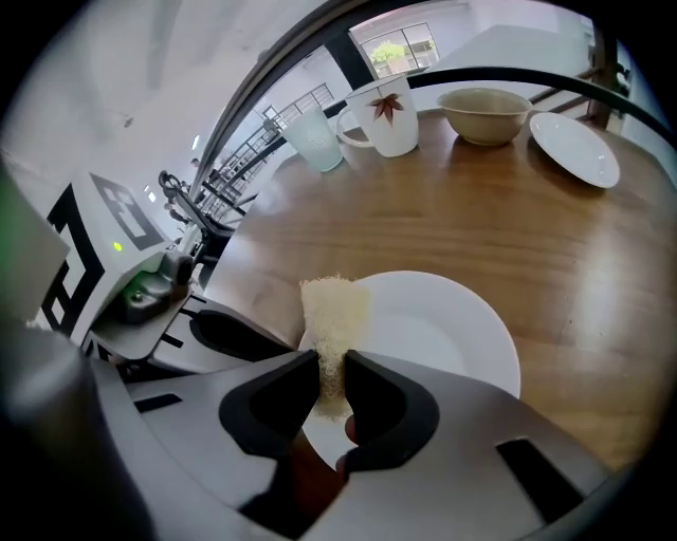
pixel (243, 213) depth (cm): 125.2
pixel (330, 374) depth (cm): 9.8
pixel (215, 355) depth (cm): 7.0
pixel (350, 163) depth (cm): 23.3
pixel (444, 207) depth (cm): 12.2
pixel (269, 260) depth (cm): 23.1
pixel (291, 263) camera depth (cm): 19.9
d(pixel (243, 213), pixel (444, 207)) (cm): 152.3
